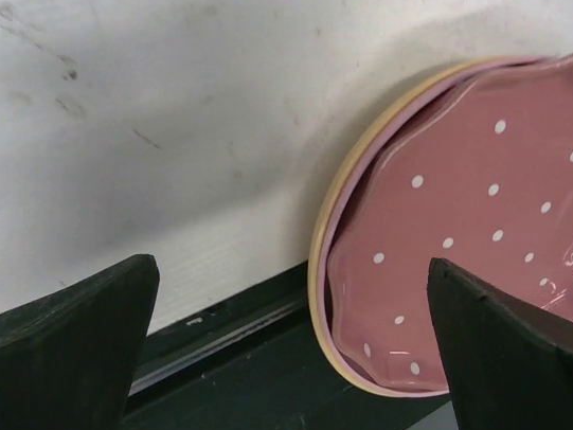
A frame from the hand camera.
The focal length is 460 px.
If you had to point to where the top pink plate at [513, 186] isn't, would you point left or right of centre?
[A] left
[B] right
-> [A] left
Measured horizontally, which side edge of the photo is a shorter distance from the terracotta bowl at [453, 75]: right or left?
[A] left
[B] right
-> [B] right
Want the top pink plate at [513, 186] closer to the image centre? Push it from which side, right or left?
[A] left
[B] right
-> [B] right
